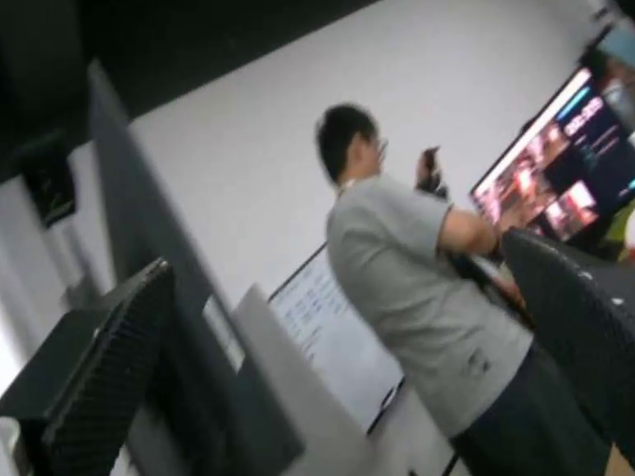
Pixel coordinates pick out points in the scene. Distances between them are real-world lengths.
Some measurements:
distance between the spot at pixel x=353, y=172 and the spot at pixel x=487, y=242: 1.4 ft
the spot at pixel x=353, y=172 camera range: 4.1 ft
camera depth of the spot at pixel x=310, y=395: 4.9 ft
